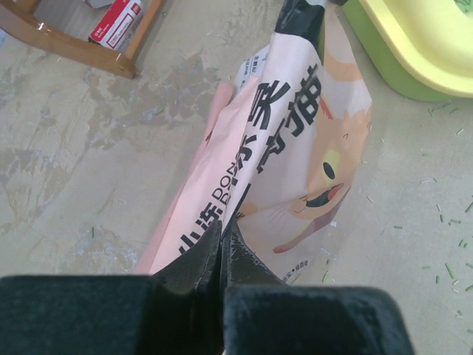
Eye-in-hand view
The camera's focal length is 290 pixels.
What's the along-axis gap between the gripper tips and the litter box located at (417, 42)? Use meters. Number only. 0.143
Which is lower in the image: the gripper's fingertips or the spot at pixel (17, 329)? the spot at pixel (17, 329)
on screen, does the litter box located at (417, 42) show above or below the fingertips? above
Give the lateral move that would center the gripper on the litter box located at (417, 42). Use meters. right 0.146
